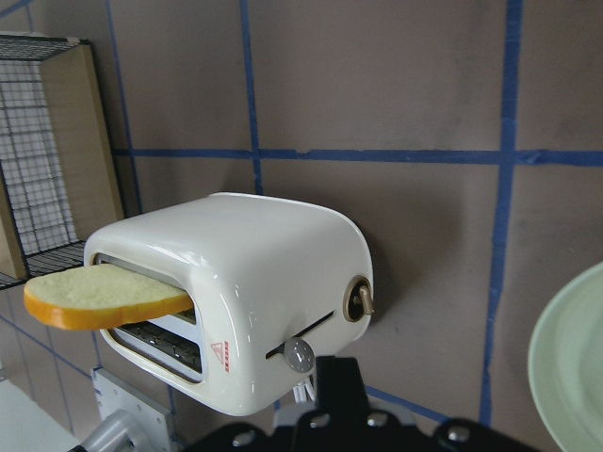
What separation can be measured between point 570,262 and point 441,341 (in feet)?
0.435

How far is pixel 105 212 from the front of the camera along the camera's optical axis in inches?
23.14

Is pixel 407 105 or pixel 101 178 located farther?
pixel 101 178

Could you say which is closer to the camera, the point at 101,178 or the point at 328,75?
the point at 328,75

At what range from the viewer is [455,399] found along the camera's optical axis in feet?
1.361

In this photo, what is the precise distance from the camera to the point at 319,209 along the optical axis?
399mm

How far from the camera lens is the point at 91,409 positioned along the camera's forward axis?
0.772 meters

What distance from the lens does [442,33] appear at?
0.332 metres

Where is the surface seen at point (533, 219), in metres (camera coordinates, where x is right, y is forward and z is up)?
(0.176, 0.337, 0.003)

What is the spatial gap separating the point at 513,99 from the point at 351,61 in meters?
0.134

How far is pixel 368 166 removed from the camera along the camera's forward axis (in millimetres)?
391

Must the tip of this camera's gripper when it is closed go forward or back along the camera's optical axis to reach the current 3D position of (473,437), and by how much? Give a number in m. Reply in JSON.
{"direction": "back", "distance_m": 0.057}

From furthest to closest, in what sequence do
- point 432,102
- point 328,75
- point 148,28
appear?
point 148,28 > point 328,75 > point 432,102

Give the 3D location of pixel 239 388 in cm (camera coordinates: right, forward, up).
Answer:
(-4.8, 30.8, -11.7)

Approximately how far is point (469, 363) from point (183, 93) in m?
0.395

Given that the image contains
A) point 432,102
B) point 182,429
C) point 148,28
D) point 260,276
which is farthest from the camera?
point 182,429

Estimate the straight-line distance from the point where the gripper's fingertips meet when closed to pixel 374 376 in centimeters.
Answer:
31.8

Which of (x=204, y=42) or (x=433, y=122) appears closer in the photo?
(x=433, y=122)

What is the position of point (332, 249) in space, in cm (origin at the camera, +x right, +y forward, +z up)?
(2.1, 36.2, -2.2)

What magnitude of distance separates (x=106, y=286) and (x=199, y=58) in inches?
9.90

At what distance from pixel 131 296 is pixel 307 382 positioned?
150 millimetres

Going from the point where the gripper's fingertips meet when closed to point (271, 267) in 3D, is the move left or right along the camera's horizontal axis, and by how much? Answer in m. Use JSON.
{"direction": "left", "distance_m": 0.037}

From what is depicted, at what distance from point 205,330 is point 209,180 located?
8.61 inches

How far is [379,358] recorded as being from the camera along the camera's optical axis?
445 mm

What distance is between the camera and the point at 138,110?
509 mm

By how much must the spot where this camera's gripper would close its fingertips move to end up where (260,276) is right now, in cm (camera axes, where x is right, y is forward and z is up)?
(-4.4, 15.4, 2.2)

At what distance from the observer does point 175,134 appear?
49.1 cm
